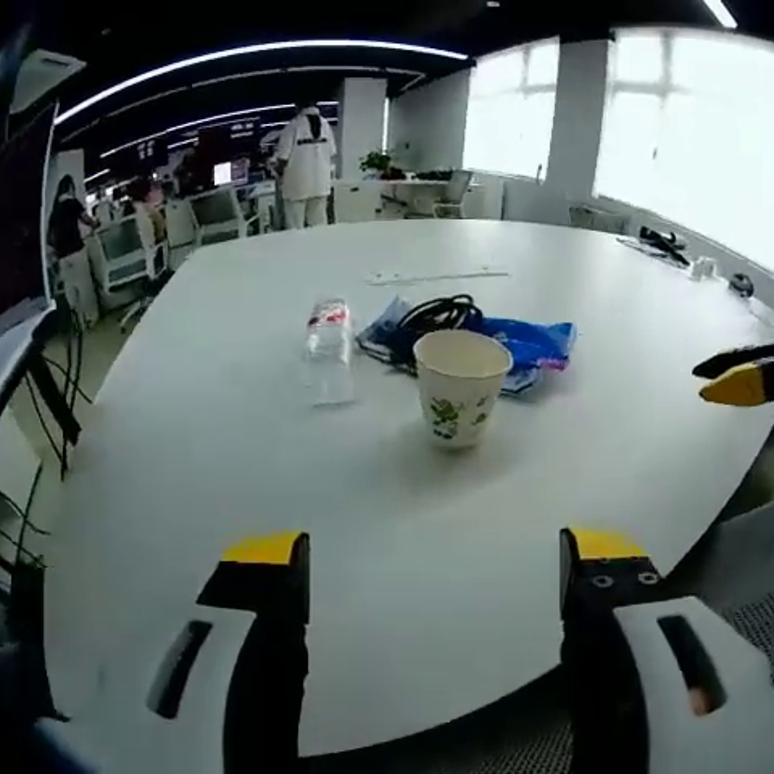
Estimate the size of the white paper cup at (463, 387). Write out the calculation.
Real size ≈ 9.6 cm
Edges: (463, 331), (463, 447)
Size in the image = 447 - 331 = 116 px
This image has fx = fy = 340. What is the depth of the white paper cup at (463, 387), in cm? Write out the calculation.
Distance = focal length * real size / size in the image = 340 * 9.6 / 116 = 28.1 cm
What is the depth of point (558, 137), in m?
2.56
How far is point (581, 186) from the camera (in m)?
2.55
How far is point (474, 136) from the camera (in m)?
3.79
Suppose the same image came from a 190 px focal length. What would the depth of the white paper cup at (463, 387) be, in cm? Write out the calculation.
Distance = focal length * real size / size in the image = 190 * 9.6 / 116 = 15.7 cm
